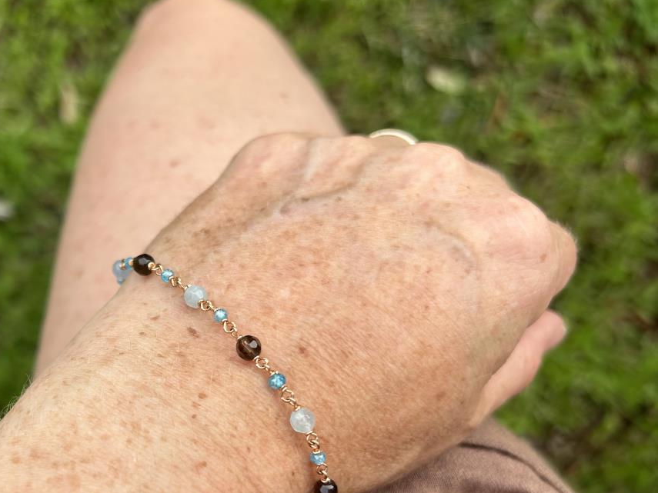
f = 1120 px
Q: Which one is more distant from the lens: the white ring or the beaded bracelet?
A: the white ring
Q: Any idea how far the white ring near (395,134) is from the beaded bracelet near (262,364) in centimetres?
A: 8.3 cm
